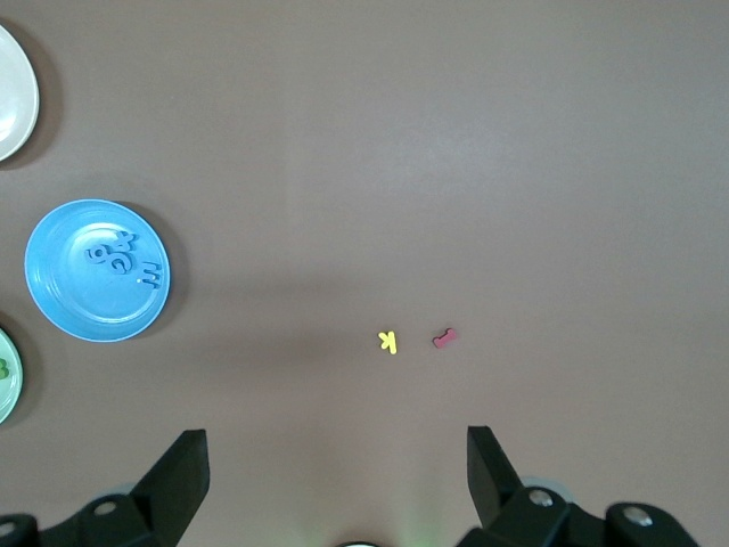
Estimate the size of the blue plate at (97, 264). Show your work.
Actual size ≈ 19.2 cm
Edge pixels: (25, 270), (169, 270)
Size in pixels = 169 - 25 = 144 px
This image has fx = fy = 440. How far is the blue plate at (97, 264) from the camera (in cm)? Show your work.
Depth = focal length · actual size / size in pixels = 440 · 19.2 / 144 = 58.7 cm
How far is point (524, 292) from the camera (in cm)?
62.9
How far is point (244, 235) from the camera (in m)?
0.62
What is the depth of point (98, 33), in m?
0.57
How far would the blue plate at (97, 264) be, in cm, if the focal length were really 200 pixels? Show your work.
Depth = focal length · actual size / size in pixels = 200 · 19.2 / 144 = 26.7 cm
